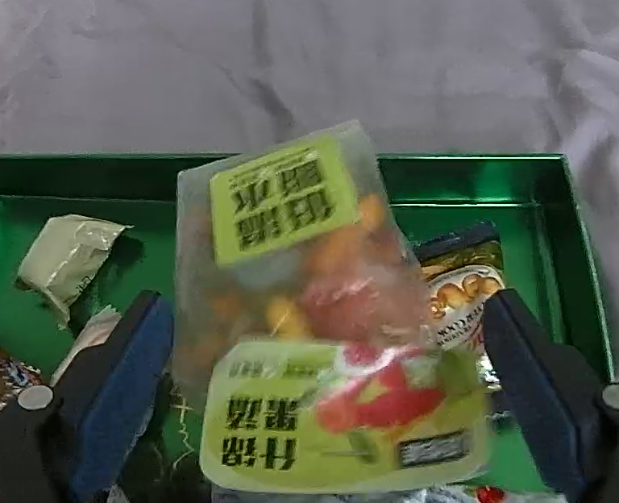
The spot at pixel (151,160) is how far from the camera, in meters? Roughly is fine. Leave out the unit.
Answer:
0.20
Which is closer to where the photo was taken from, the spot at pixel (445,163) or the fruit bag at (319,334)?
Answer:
fruit bag at (319,334)
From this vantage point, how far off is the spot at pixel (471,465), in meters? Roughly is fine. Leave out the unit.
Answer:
0.11
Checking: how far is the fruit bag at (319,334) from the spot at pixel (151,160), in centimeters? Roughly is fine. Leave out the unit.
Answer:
12
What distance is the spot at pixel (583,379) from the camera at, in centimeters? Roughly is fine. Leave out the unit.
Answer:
8
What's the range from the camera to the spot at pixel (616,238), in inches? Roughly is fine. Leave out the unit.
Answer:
7
